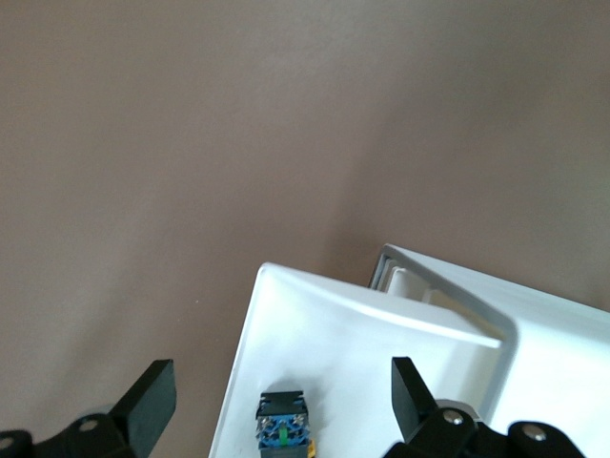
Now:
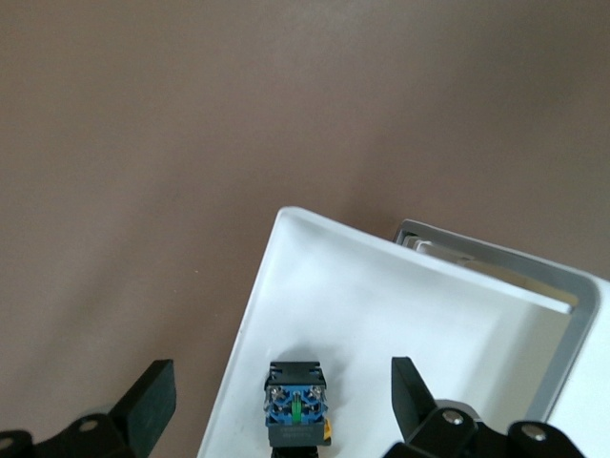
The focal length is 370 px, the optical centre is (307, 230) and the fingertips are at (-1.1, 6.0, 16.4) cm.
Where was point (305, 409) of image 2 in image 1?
[290, 434]
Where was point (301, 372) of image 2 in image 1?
[286, 402]
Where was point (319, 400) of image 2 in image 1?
[302, 426]
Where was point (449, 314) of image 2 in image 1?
[412, 345]
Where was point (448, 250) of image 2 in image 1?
[419, 278]
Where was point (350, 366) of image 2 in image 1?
[330, 393]
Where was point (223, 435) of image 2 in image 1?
[224, 457]
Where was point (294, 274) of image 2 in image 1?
[277, 319]
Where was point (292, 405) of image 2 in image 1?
[279, 431]
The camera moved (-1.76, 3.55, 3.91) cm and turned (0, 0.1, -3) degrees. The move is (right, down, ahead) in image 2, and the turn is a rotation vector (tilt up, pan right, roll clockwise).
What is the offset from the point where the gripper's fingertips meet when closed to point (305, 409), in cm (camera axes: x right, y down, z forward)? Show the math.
In image 1: (290, 434)
Lens distortion: small
With the camera's turn undone = (290, 434) rotated by (0, -0.1, 3) degrees = (279, 433)
Parallax in x = 279 − 305 = -26 px
Pixels from centre = 279 − 307 = -28 px
Depth = (focal length × move right − pixels from centre × move ahead) ÷ parallax = (370 × (-1.76) − (-28) × 3.91) ÷ (-26) = (-651.2 − (-109.48)) ÷ (-26) = -541.72 ÷ (-26) = 20.8 cm
Right of the camera = (x − centre x) × depth ÷ focal length = (305 − 307) × 20.8 ÷ 370 = -0.1 cm
Down from the camera = (y − centre y) × depth ÷ focal length = (409 − 230) × 20.8 ÷ 370 = 10.1 cm
From the fingertips = (right, down, depth) − fingertips = (-0.1, 10.1, 20.8) − (-1.1, 6.0, 16.4) = (1.0, 4.1, 4.4) cm
Between the fingers? no
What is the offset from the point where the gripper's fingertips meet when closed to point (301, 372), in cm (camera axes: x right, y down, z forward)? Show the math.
In image 1: (286, 402)
Lens distortion: small
With the camera's turn undone = (286, 402) rotated by (0, -0.1, 3) degrees = (276, 401)
Parallax in y = 401 − 372 = 29 px
Pixels from centre = 401 − 230 = 171 px
Depth = (focal length × move down − pixels from centre × move ahead) ÷ parallax = (370 × 3.55 − 171 × 3.91) ÷ 29 = (1313.5 − 668.61) ÷ 29 = 644.89 ÷ 29 = 22.2 cm
Right of the camera = (x − centre x) × depth ÷ focal length = (301 − 307) × 22.2 ÷ 370 = -0.4 cm
Down from the camera = (y − centre y) × depth ÷ focal length = (372 − 230) × 22.2 ÷ 370 = 8.5 cm
From the fingertips = (right, down, depth) − fingertips = (-0.4, 8.5, 22.2) − (-1.1, 6.0, 16.4) = (0.7, 2.5, 5.8) cm
Between the fingers? no
